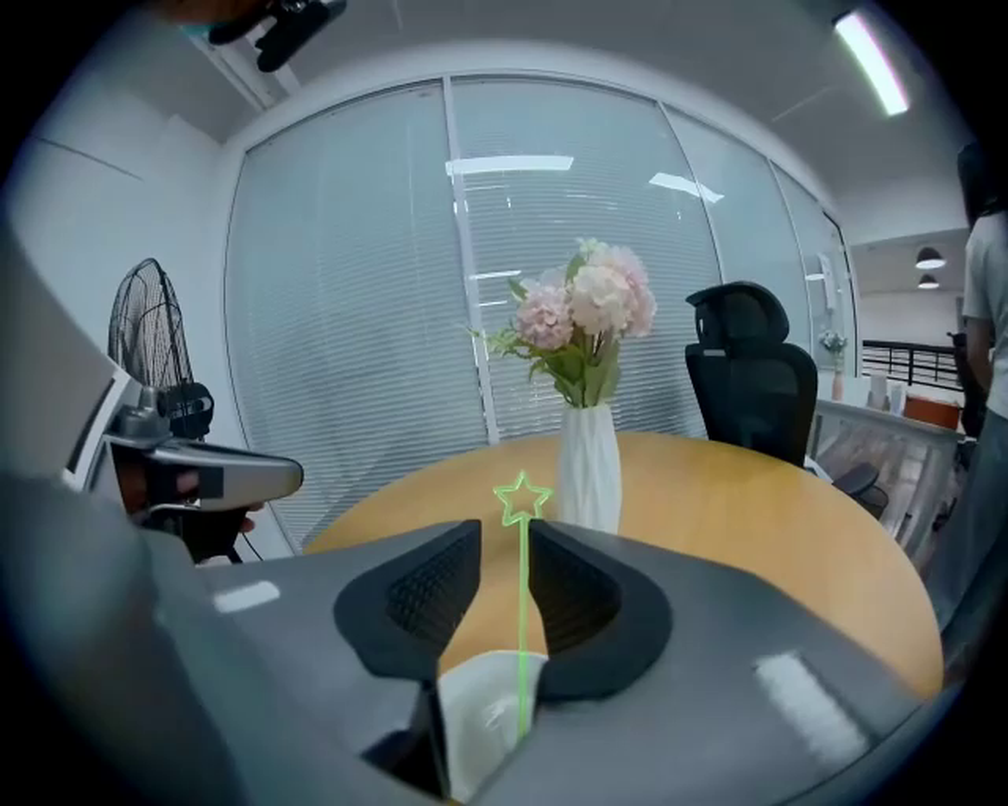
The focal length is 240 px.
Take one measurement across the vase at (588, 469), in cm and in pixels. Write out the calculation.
Actual span ≈ 6.1 cm
Endpoints: (558, 469), (619, 469)
Span in the image = 619 − 558 = 61 px
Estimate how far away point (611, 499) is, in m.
0.218
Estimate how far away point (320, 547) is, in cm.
33.8
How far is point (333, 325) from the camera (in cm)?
71.4
